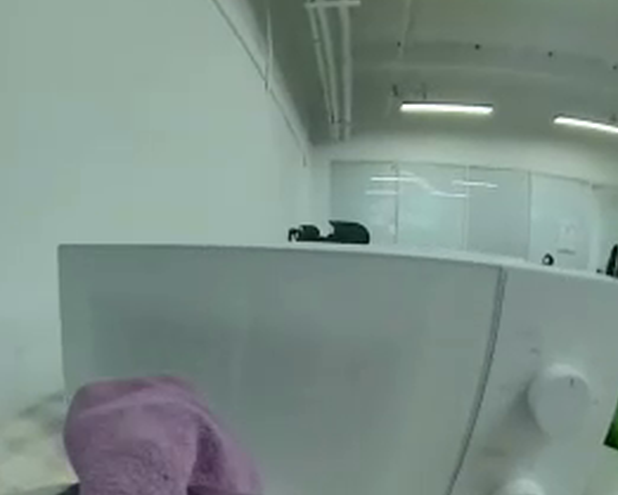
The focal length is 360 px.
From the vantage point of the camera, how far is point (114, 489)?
0.07 meters

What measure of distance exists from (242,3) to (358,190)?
147.64 inches

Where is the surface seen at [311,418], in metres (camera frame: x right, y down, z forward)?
(0.008, 0.117, 0.247)

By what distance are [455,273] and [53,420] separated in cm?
49.8

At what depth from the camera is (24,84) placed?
498 millimetres

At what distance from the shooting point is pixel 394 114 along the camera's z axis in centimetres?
555.4

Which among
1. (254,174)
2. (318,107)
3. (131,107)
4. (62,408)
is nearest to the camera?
(62,408)

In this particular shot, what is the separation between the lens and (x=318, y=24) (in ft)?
9.45

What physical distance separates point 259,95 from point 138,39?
1537 mm

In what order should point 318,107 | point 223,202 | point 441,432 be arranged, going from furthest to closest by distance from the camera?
1. point 318,107
2. point 223,202
3. point 441,432

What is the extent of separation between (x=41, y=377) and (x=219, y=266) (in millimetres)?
542

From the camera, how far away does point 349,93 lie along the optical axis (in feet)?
14.37

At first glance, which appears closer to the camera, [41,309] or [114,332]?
[114,332]

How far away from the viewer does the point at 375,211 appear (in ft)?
18.27

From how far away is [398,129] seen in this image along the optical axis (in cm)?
554.9

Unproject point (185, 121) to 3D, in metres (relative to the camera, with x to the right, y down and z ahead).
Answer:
(-0.406, -0.466, 1.245)

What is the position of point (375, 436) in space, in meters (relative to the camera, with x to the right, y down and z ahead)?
(0.053, 0.123, 0.239)

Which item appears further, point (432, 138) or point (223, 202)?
point (432, 138)

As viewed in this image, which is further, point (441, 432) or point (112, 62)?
point (112, 62)

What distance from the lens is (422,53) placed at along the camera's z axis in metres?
4.64

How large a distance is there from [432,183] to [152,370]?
5608mm

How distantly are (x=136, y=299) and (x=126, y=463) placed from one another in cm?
21.8

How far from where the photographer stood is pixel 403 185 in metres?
5.53
